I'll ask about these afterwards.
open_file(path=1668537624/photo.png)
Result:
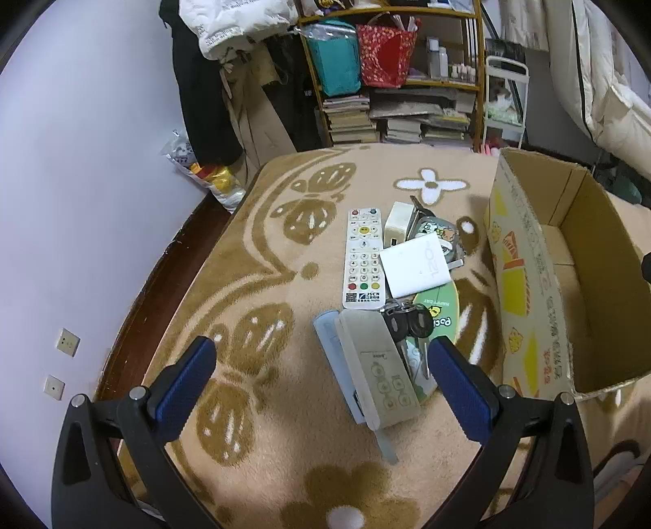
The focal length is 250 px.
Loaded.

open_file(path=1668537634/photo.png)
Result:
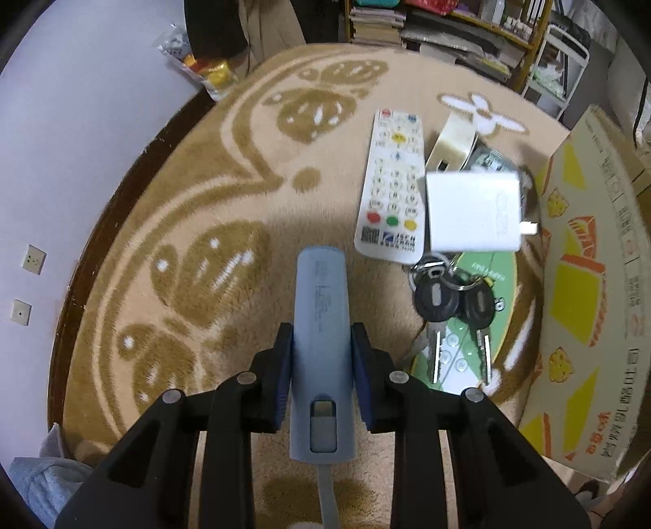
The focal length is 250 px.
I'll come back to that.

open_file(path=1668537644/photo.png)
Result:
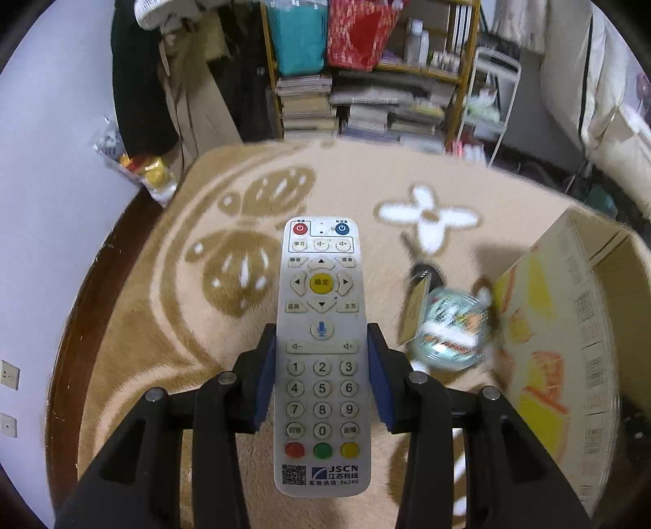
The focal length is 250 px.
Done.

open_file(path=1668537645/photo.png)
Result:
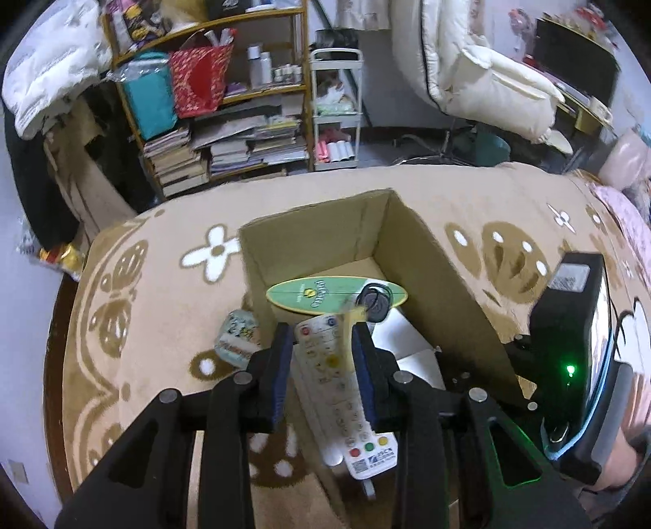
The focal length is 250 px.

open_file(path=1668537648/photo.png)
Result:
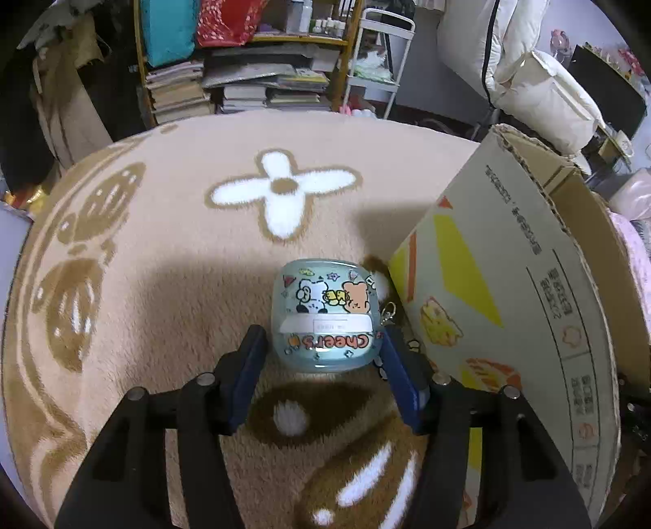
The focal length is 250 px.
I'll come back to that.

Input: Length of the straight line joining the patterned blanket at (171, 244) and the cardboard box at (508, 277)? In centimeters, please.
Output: About 18.4 centimeters.
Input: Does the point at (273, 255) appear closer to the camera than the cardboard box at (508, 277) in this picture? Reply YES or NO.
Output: NO
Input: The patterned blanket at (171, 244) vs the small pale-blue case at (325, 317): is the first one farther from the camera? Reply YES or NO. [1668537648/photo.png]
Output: YES
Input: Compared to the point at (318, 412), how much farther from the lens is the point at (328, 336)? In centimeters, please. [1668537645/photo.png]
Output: About 3.9 centimeters further away.
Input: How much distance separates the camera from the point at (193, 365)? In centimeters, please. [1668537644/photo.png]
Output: It's roughly 17.9 centimeters from the lens.
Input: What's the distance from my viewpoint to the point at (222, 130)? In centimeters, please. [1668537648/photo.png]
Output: It's 22.2 centimeters away.
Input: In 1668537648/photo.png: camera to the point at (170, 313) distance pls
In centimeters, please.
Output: 12.4 centimeters, roughly.
